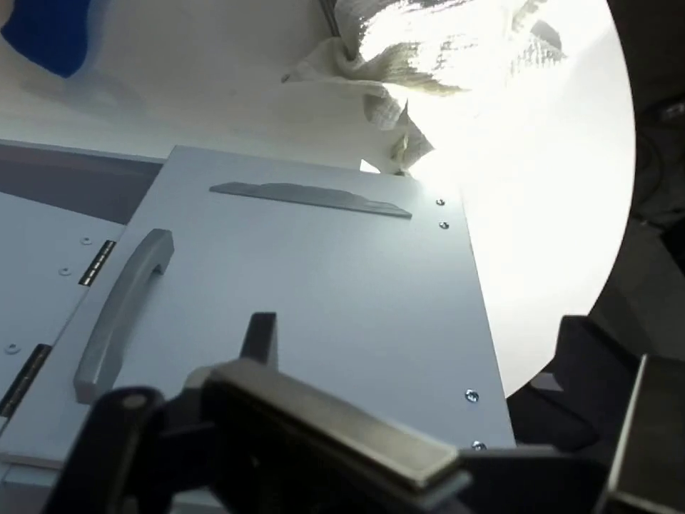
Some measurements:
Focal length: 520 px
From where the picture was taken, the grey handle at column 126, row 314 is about 11.4 inches away.
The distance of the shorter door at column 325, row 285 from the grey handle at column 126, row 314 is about 5.0 inches.
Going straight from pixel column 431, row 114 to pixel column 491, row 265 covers 8.4 inches.
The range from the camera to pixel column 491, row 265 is 23.4 inches.
